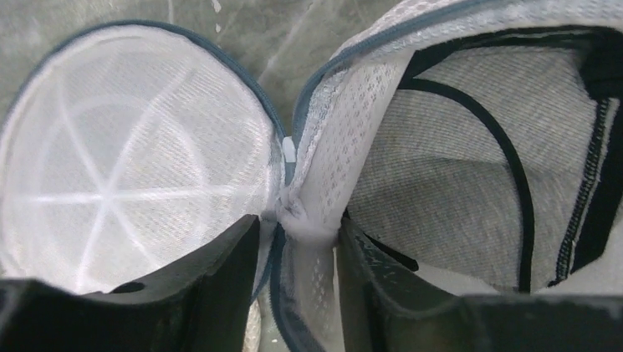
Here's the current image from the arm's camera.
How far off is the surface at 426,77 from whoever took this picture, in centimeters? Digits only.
18.3

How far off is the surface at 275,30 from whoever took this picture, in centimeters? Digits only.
18.9

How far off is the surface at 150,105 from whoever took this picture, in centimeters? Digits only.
16.2

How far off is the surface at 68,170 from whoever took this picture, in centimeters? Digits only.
17.4

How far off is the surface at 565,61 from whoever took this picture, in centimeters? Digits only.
18.0

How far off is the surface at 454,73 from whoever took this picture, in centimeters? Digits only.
18.3

